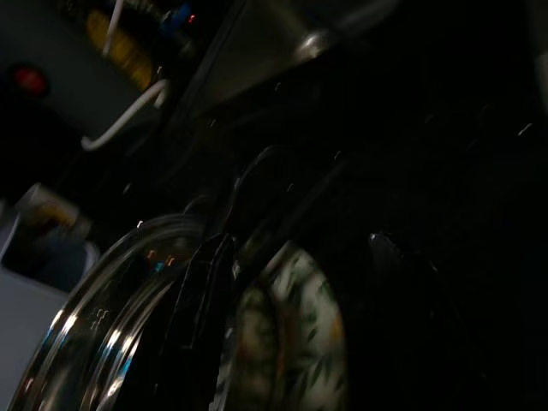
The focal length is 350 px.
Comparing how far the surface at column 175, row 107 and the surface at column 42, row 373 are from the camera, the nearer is the surface at column 42, row 373.
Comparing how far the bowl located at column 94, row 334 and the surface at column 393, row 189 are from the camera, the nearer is the surface at column 393, row 189.
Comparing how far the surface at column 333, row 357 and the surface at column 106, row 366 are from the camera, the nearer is the surface at column 333, row 357.
